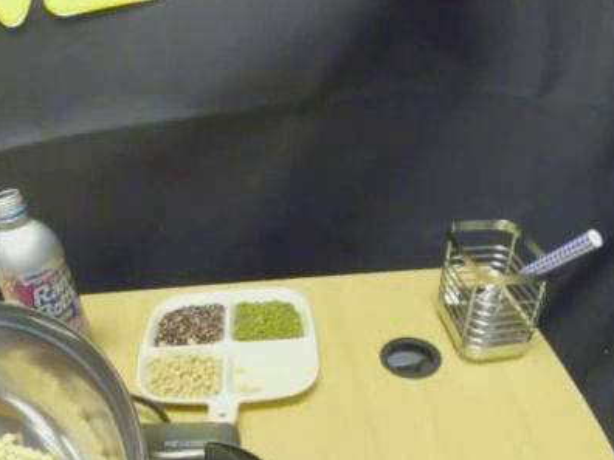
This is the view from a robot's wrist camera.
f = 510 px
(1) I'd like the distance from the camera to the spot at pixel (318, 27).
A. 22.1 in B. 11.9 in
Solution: A
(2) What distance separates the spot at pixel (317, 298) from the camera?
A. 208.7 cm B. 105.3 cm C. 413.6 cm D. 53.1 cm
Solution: D
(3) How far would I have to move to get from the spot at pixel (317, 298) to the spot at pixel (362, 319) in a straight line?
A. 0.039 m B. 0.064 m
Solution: B
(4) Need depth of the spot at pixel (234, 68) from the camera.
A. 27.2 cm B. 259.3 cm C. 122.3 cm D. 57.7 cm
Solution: D
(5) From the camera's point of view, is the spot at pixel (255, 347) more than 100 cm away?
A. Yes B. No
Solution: B
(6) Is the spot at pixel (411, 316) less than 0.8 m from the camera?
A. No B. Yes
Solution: B
